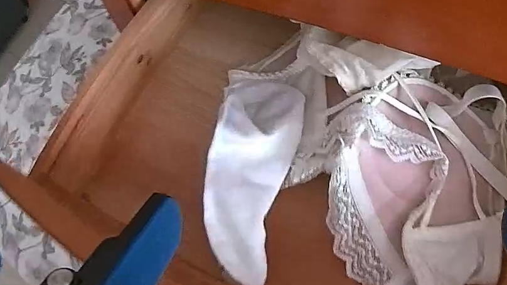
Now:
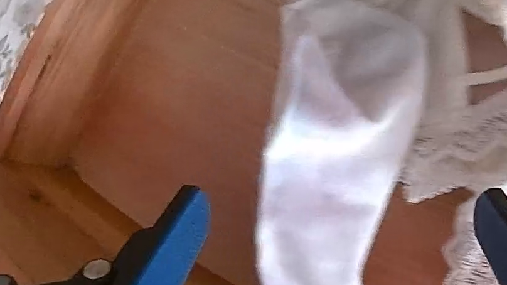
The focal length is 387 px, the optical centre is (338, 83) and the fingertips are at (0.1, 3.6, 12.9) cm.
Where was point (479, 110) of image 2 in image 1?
[329, 126]
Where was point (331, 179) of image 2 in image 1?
[246, 169]
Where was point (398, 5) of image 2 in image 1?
[292, 81]
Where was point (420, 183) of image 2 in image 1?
[299, 172]
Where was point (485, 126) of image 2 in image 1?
[330, 131]
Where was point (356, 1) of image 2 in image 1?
[268, 82]
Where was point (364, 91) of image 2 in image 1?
[266, 125]
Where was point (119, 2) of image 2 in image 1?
[124, 89]
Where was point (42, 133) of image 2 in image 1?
[71, 170]
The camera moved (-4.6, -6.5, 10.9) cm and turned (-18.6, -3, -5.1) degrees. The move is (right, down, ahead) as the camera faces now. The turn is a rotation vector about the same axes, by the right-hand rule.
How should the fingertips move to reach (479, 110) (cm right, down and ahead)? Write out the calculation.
Match in image 1: (329, 126)
Lens distortion: small
With the camera's turn undone = (329, 126) rotated by (18.6, 3, 5.1) degrees = (351, -1)
Shift in x = 351 − 479 = -128 px
Pixels from centre = 351 − 338 = 13 px
Depth = (focal length × move right − pixels from centre × move ahead) / shift = (387 × (-4.6) − 13 × 10.9) / (-128) = (-1780.2 − 141.7) / (-128) = -1921.9 / (-128) = 15.0 cm
Right of the camera ≈ 5.8 cm
Down from the camera ≈ 1.1 cm
Offset = (right, down, depth) − fingertips = (5.8, 1.1, 15.0) − (0.1, 3.6, 12.9) = (5.7, -2.5, 2.1) cm
Would the fingertips close on that exact spot? no
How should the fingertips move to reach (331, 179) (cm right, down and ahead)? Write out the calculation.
Match in image 1: (246, 169)
Lens distortion: small
With the camera's turn undone = (246, 169) rotated by (18.6, 3, 5.1) degrees = (267, 34)
Shift in y = 34 − 179 = -145 px
Pixels from centre = 34 − 83 = -49 px
Depth = (focal length × move down − pixels from centre × move ahead) / shift = (387 × (-6.5) − (-49) × 10.9) / (-145) = (-2515.5 − (-534.1)) / (-145) = -1981.4 / (-145) = 13.7 cm
Right of the camera = (x − centre x) × depth / focal length = (331 − 338) × 13.7 / 387 = -0.2 cm
Down from the camera = (y − centre y) × depth / focal length = (179 − 83) × 13.7 / 387 = 3.4 cm
Offset = (right, down, depth) − fingertips = (-0.2, 3.4, 13.7) − (0.1, 3.6, 12.9) = (-0.3, -0.2, 0.8) cm
Would the fingertips close on that exact spot? maybe
